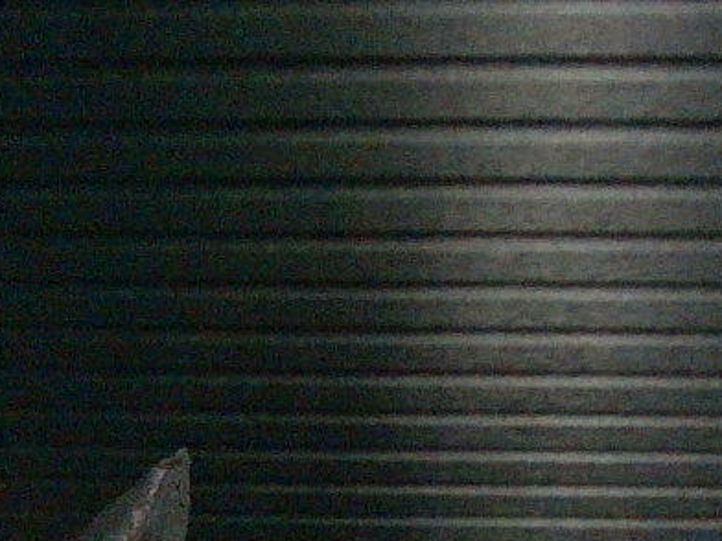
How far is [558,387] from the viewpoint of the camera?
0.324 metres

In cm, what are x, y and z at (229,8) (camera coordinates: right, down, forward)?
(-4.5, -9.0, 26.2)

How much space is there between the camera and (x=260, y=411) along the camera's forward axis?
342mm

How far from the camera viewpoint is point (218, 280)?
31.3 cm

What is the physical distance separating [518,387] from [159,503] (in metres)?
0.256

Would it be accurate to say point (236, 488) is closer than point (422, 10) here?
No

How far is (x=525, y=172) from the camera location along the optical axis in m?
0.278

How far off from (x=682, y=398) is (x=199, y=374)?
0.217m

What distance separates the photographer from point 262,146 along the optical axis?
284 mm

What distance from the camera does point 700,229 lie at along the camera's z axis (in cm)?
28.2

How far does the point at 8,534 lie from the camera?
0.390m

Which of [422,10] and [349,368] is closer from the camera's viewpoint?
[422,10]

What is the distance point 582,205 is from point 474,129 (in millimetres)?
52

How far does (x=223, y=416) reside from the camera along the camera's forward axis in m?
0.344

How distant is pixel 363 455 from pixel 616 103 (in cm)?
19.6

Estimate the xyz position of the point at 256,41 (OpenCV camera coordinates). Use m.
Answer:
(-0.036, -0.080, 0.266)

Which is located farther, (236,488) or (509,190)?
(236,488)

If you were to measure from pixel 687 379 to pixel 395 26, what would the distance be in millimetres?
196

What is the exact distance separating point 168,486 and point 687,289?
0.849ft

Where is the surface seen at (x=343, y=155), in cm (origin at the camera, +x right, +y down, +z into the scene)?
(-0.6, -4.3, 28.3)

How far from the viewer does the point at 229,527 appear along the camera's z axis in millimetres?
381
